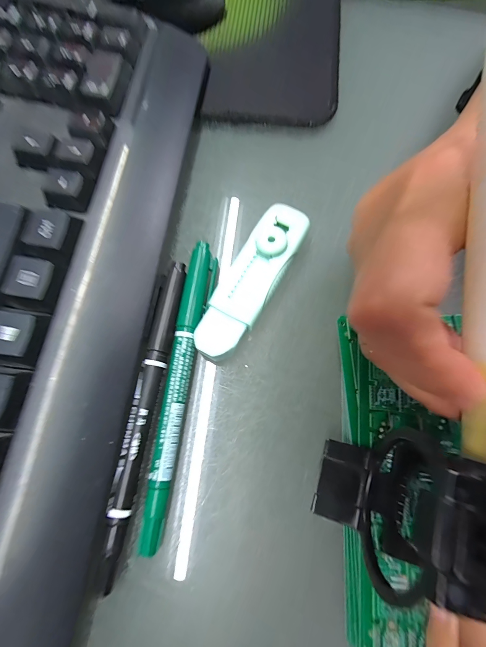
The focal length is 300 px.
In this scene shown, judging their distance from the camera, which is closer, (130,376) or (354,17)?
(130,376)

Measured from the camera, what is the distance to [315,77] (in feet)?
0.690

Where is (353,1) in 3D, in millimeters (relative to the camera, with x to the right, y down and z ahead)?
(87, -249, 239)

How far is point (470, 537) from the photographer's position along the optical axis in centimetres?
8.1

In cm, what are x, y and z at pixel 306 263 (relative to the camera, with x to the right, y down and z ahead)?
(3.6, -3.3, 16.6)

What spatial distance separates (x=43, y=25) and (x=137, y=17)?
2.00 inches

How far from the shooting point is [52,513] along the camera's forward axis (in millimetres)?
113

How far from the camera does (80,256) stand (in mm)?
142

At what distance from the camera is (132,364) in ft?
0.448

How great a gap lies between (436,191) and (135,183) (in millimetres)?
143

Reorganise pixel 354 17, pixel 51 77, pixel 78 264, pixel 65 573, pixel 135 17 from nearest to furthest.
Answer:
pixel 65 573 → pixel 78 264 → pixel 51 77 → pixel 135 17 → pixel 354 17

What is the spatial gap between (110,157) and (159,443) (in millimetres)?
143

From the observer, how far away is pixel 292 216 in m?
0.157

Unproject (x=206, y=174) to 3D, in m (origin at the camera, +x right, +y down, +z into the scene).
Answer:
(-0.022, -0.090, 0.187)

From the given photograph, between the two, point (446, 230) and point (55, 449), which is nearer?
point (446, 230)

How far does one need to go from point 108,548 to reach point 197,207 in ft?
0.560

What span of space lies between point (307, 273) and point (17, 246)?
0.134 metres

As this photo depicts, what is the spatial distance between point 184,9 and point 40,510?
0.967 feet

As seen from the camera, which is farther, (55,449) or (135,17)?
(135,17)

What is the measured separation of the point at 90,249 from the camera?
14.5cm

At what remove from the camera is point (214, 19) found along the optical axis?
22.2 cm

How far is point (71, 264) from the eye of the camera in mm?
140

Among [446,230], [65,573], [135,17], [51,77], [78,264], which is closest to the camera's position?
[446,230]
